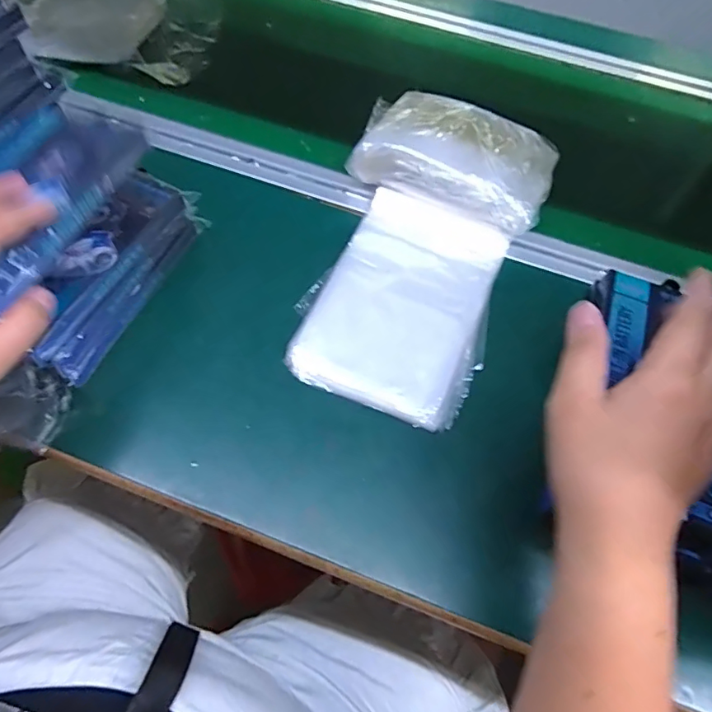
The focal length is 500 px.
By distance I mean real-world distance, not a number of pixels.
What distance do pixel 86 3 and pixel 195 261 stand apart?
36.5 centimetres

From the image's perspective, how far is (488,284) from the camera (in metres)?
0.427

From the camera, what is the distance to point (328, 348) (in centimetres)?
38.3

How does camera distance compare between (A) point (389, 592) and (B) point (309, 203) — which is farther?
(B) point (309, 203)

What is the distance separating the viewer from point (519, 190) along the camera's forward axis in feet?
1.429

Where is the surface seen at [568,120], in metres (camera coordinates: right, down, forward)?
(0.247, -0.274, 0.582)

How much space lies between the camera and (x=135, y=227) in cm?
37.8

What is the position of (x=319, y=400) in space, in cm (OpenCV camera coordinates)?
(-2.7, 3.3, 36.8)

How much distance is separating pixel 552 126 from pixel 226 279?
0.419 metres

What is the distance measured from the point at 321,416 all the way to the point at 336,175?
10.21 inches

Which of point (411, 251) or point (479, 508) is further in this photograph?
point (411, 251)

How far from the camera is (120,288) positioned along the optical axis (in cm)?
37.0

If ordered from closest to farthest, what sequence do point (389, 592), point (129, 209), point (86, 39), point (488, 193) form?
point (389, 592), point (129, 209), point (488, 193), point (86, 39)

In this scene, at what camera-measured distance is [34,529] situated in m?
0.444

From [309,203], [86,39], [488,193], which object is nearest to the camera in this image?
[488,193]

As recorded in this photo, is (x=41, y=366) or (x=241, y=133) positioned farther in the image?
(x=241, y=133)

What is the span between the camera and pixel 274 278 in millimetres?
436

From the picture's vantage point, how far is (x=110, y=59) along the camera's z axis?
1.863 ft

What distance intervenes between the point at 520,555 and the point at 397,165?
33.1 cm

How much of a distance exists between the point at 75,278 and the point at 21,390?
0.269 ft

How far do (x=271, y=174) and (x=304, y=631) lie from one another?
17.23 inches

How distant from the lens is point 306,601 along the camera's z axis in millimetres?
509

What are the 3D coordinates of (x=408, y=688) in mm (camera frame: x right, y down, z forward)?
(45, 283, 426)
